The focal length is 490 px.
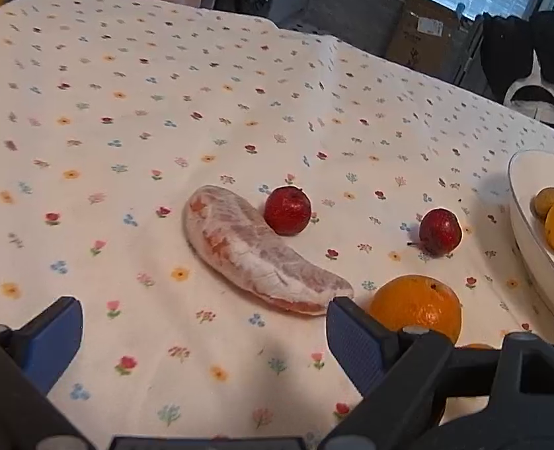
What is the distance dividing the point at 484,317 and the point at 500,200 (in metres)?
0.14

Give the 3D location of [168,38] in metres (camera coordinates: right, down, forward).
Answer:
(-0.089, -0.156, 0.385)

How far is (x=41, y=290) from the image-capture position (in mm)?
179

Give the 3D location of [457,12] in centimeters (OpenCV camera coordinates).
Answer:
(99.3, -109.0, 231.7)

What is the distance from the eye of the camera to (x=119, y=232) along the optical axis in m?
0.22

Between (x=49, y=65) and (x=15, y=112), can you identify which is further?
(x=49, y=65)

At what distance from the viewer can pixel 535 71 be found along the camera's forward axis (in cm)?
108.7

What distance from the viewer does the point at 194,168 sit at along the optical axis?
0.27 meters

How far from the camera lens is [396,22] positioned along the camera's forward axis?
2527 mm

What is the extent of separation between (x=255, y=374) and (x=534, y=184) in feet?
0.90

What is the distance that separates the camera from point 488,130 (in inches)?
18.04

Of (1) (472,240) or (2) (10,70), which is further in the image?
(1) (472,240)

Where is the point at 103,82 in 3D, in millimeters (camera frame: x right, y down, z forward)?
(-115, -96, 306)

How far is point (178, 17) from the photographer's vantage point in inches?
16.71

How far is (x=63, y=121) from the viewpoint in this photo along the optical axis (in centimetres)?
26.5

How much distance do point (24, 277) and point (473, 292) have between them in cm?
23.3

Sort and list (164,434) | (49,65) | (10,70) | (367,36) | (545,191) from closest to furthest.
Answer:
(164,434) < (10,70) < (49,65) < (545,191) < (367,36)

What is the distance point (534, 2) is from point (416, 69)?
0.86 metres

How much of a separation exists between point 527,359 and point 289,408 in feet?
0.37

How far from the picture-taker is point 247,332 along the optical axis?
8.02 inches

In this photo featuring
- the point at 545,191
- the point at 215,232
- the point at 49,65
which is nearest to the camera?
the point at 215,232

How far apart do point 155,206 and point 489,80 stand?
1.15 metres

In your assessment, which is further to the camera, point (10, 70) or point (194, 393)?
point (10, 70)
